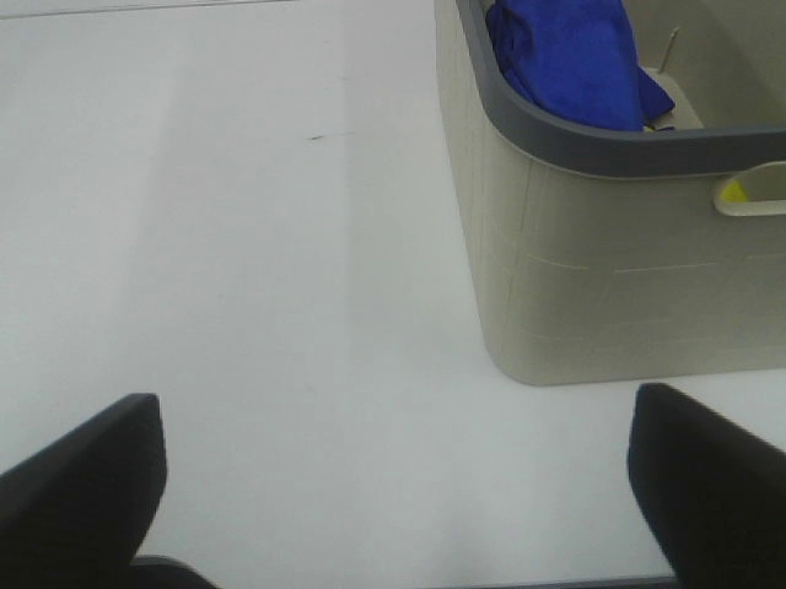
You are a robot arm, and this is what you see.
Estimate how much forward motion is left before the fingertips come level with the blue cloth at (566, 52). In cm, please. 34.7 cm.
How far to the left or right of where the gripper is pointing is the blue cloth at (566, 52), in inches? 5.0 in to the right.
